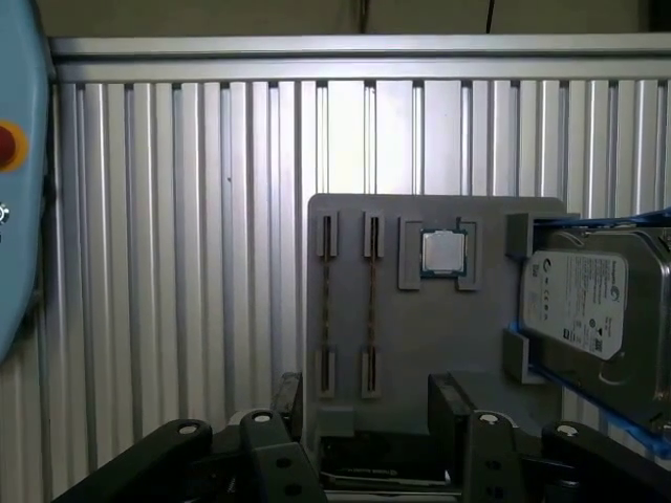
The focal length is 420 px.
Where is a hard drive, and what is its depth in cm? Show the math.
Position in the image: (594, 306)
Edges: (595, 228), (595, 397)
Span in the image = 397 − 228 = 169 px
True span ≈ 9.7 cm
Depth = focal length × true span / span in the image = 420 × 9.7 / 169 = 24.1 cm
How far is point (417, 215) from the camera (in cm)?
32.9
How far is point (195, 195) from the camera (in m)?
0.340
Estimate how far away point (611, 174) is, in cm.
33.6
